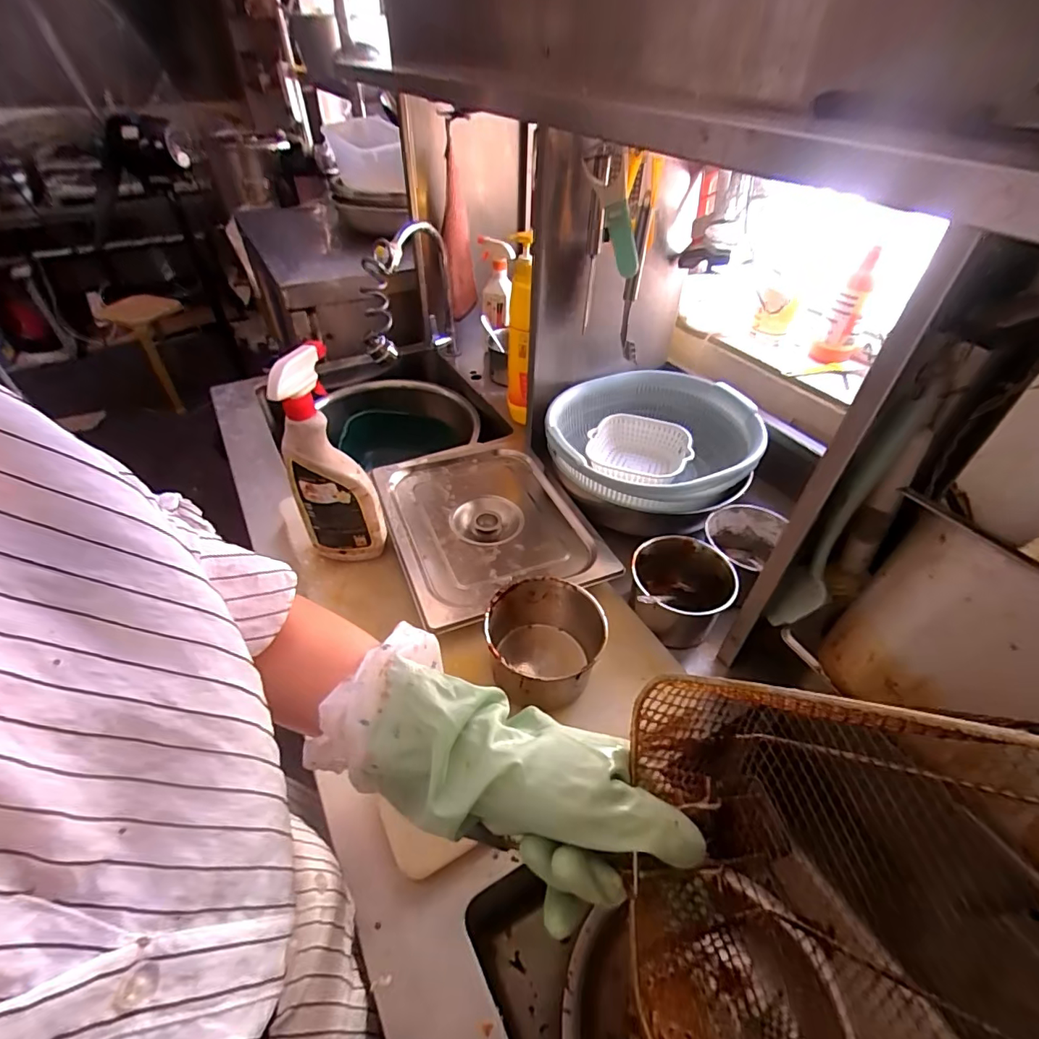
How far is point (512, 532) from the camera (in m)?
0.701
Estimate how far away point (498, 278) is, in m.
1.068
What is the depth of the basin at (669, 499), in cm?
77.9
